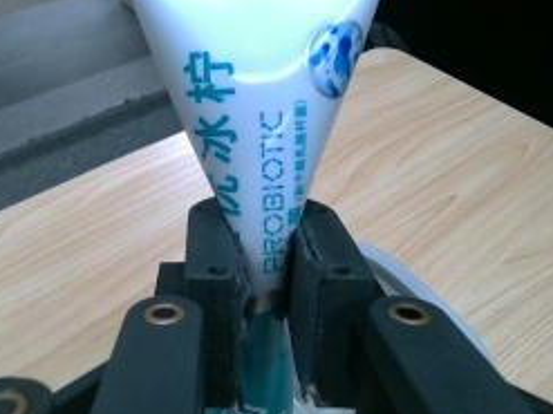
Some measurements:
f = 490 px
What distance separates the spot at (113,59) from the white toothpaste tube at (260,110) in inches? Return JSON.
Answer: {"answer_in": 67.1}
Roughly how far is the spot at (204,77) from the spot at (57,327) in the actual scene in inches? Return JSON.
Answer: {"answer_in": 9.7}
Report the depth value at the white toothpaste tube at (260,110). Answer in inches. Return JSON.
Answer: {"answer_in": 3.1}
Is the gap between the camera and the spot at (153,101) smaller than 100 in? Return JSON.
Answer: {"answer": true}
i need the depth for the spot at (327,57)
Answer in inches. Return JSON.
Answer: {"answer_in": 3.0}
